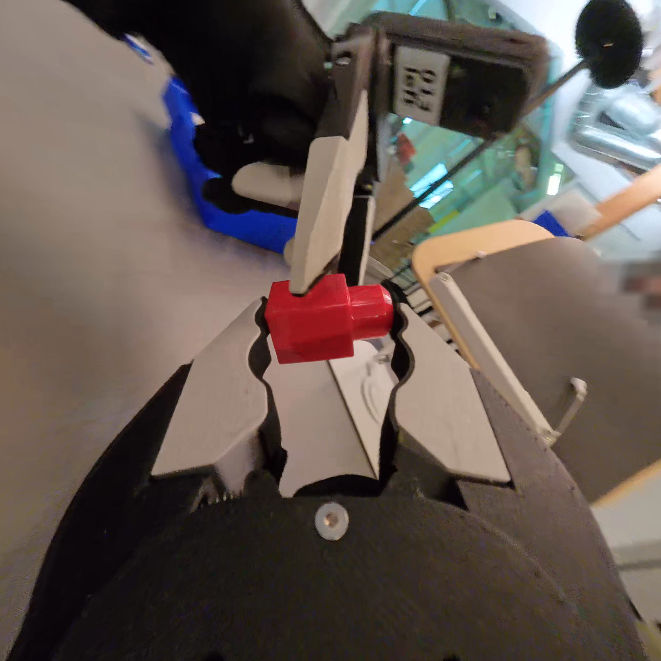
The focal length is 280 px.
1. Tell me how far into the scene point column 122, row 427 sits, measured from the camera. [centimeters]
16.8 centimeters.
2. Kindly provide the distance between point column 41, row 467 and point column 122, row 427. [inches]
1.4 inches.
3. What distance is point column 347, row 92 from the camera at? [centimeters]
11.5 centimeters.
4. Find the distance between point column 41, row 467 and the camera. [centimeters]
13.5 centimeters.
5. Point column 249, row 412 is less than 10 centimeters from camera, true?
Yes.
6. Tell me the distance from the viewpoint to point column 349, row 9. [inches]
148.1 inches.
